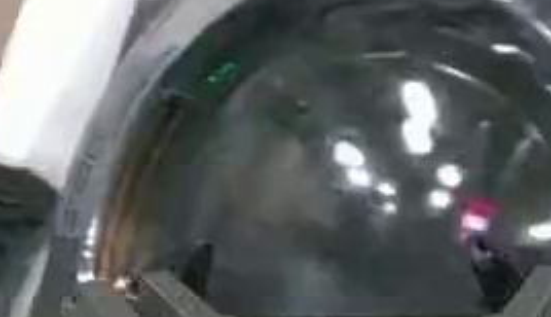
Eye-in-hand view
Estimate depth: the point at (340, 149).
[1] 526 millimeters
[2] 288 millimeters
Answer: 1
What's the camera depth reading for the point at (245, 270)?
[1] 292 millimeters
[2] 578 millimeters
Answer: 2
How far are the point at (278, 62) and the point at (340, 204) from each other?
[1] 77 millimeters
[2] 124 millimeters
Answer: 2
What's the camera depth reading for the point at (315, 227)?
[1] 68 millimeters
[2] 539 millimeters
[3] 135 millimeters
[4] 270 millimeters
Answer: 2
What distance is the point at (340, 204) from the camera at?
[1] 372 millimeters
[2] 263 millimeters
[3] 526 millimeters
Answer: 3
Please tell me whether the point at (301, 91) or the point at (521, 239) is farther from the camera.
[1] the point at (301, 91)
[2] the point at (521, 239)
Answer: 1
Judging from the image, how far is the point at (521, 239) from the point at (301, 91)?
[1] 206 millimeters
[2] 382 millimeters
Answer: 1
